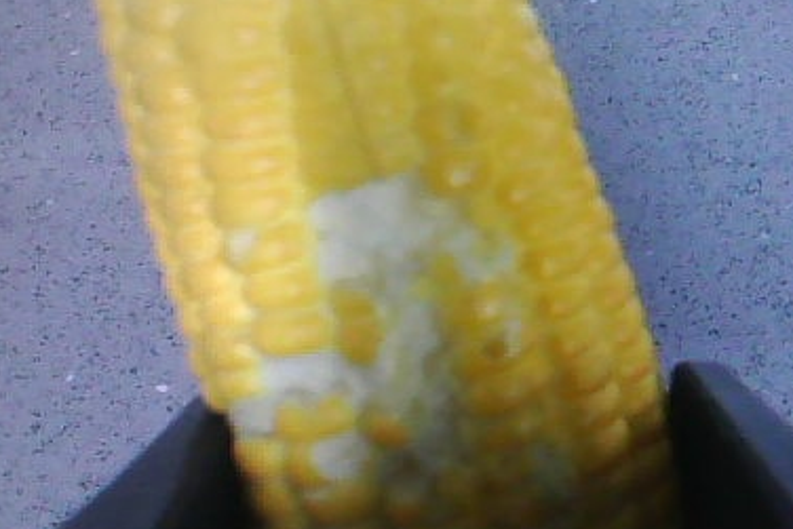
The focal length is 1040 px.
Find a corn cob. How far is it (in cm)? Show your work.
Pixel: (399, 281)
Edges: (171, 288), (588, 166)
Size in the image = √((588 − 171)² + (288 − 166)²) = 434 px
Real size ≈ 4.1 cm
Depth = focal length × real size / size in the image = 1040 × 4.1 / 434 = 9.8 cm
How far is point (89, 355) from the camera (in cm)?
44.1
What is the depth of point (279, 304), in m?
0.096
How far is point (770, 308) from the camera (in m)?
0.423
